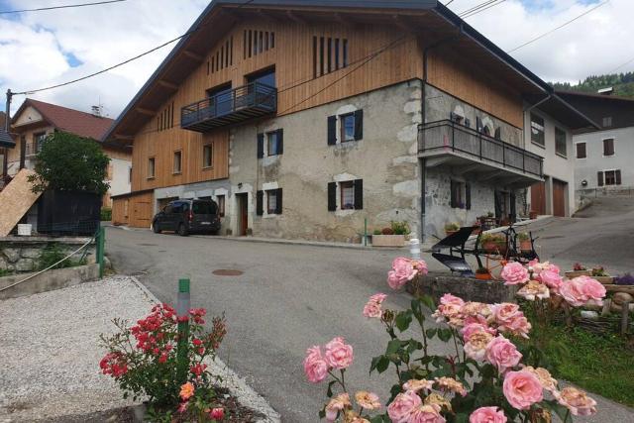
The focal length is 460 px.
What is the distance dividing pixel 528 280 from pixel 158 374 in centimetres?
252

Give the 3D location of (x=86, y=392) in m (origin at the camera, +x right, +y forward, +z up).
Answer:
(-2.08, 4.13, -1.64)

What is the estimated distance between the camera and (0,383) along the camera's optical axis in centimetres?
436

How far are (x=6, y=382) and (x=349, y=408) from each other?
3.96 m

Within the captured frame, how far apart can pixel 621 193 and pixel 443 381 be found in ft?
148

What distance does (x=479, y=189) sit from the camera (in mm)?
20031

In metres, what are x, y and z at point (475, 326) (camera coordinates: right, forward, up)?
(0.70, 2.02, -0.51)

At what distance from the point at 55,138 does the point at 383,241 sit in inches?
403

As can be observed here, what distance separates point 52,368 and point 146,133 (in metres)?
27.5

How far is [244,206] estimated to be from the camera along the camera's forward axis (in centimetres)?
2373

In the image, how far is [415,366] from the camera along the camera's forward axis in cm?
226

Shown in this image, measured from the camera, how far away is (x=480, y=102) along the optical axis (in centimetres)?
2080

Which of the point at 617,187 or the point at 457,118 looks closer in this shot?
the point at 457,118

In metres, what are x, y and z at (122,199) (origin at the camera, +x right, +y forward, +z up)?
(-13.69, 32.16, 0.84)

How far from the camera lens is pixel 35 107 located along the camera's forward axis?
38812mm

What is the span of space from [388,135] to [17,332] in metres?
13.9

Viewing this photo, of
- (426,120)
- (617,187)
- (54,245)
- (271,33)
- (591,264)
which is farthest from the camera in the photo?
(617,187)

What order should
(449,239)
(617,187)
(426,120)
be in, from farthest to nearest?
1. (617,187)
2. (426,120)
3. (449,239)

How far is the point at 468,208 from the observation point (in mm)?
19078

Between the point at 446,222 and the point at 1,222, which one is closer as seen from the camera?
the point at 1,222

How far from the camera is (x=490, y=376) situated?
78.1 inches

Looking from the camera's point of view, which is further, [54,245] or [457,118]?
[457,118]

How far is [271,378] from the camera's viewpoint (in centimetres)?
459
